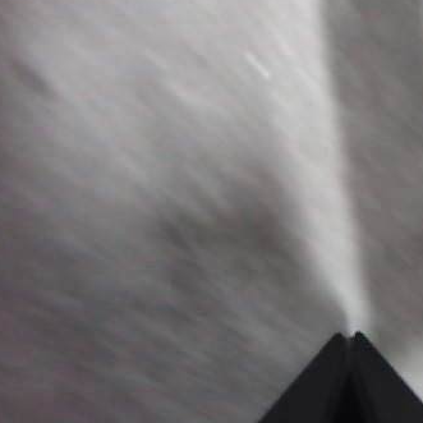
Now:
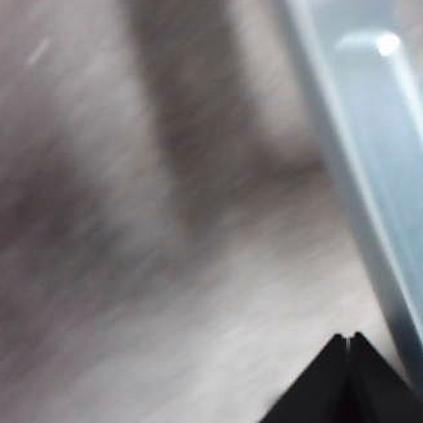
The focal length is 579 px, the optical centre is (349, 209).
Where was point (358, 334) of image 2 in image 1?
on the gripper
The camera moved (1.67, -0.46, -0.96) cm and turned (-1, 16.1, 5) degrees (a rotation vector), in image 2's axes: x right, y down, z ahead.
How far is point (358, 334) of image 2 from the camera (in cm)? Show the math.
Same point in image 1: it moves with the camera, so can't triangulate
Depth by eye: about 11.8 cm
